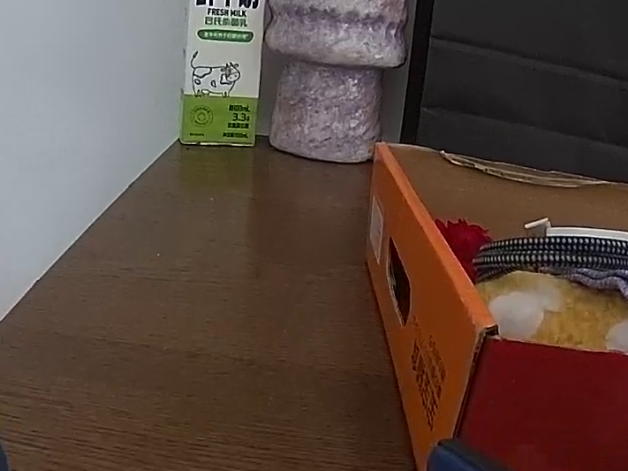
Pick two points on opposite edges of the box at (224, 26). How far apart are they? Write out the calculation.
Actual size ≈ 7.0 cm
Edges: (188, 25), (263, 29)
Size in pixels = √((263 − 188)² + (29 − 25)²) = 75 px
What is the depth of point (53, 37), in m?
0.71
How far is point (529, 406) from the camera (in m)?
0.17
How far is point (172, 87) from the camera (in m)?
0.71
